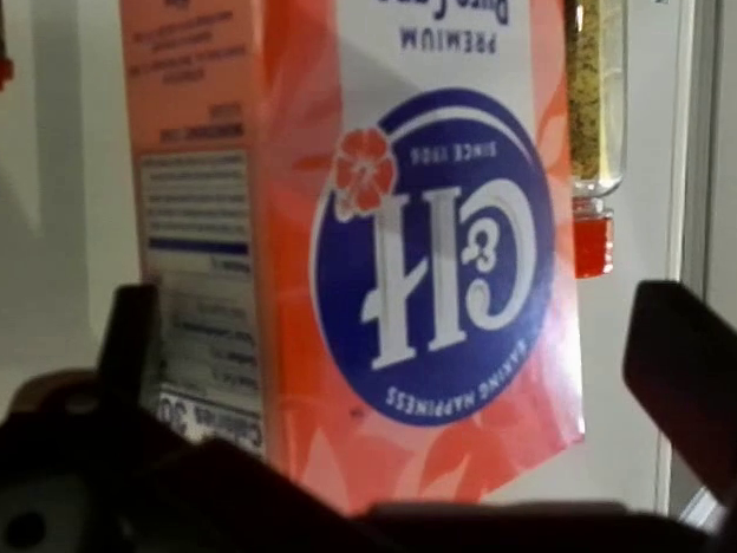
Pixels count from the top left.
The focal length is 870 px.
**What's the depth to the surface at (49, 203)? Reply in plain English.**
19.8 inches, roughly.

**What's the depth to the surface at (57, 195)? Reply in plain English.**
20.0 inches, roughly.

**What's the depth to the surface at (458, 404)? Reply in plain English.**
6.6 inches, roughly.

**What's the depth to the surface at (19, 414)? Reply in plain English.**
4.5 inches, roughly.

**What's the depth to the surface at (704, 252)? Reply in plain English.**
93.7 inches, roughly.

